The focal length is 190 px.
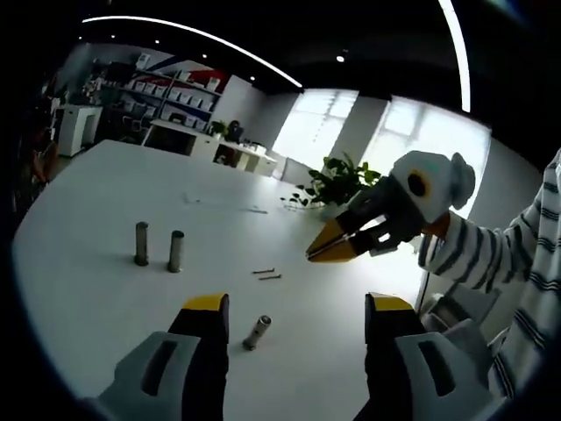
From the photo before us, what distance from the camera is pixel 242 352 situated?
172 millimetres

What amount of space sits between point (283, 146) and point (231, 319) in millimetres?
4202

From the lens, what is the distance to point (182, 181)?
1.784ft

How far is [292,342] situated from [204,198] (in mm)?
462

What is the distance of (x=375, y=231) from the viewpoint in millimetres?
183

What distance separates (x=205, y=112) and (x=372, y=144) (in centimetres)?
419.4

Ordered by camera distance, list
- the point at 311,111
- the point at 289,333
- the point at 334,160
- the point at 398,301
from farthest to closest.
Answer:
the point at 311,111 → the point at 334,160 → the point at 289,333 → the point at 398,301

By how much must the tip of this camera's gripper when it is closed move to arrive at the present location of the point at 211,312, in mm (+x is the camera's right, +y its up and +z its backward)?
(-44, 10, 40)

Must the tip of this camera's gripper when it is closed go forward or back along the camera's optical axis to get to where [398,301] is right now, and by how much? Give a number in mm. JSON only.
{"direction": "back", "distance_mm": 29}

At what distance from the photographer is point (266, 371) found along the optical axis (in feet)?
0.521

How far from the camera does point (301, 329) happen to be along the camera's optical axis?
0.249 m

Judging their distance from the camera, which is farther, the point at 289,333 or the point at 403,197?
the point at 289,333

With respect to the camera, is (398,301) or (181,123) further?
(181,123)

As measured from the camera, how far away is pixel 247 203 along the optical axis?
2.138 feet

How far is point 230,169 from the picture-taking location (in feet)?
3.396

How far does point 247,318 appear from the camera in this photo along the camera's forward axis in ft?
0.743

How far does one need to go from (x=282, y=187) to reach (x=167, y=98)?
15.096ft

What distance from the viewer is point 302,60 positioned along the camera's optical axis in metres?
2.906

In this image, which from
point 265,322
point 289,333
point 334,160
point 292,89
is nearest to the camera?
point 265,322

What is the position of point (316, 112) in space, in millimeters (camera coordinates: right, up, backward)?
(493, 2157, -3495)

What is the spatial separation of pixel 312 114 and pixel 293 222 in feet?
11.981

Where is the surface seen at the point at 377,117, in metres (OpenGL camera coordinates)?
(1.333, 1.535, -2.449)

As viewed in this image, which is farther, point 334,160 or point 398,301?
point 334,160

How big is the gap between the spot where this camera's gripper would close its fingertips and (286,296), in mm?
210

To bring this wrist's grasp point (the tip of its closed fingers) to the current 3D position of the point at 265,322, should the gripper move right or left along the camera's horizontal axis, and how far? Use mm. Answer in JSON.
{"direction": "left", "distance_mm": 33}

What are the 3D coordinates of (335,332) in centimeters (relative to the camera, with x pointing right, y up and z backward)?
(7.1, -20.2, -26.4)

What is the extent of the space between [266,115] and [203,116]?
5.826ft
